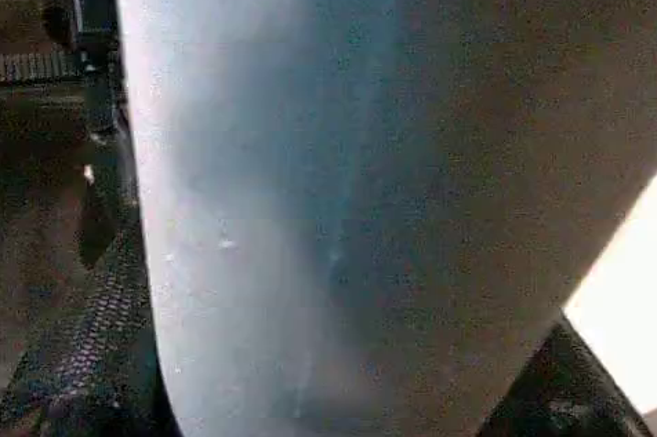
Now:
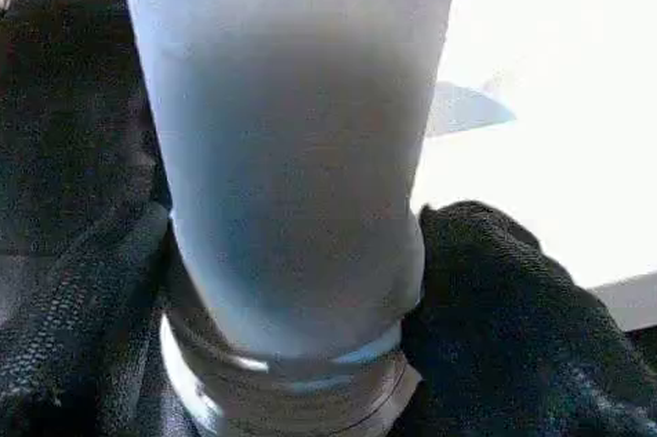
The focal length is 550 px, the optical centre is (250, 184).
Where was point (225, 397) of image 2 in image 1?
out of view
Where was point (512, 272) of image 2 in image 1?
on the gripper
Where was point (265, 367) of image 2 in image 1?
out of view
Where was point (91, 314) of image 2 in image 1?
on the gripper
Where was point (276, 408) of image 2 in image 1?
out of view
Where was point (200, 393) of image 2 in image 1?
out of view
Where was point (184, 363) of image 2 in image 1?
out of view
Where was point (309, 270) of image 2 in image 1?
out of view
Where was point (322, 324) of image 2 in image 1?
out of view
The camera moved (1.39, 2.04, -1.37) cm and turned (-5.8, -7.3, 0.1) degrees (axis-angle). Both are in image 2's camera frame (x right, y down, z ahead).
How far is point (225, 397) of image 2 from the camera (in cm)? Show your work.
Match in image 1: out of view, so can't triangulate
Depth ≈ 9.7 cm
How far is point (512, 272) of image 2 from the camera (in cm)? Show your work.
Match in image 1: it moves with the camera, so can't triangulate
Depth ≈ 7.8 cm
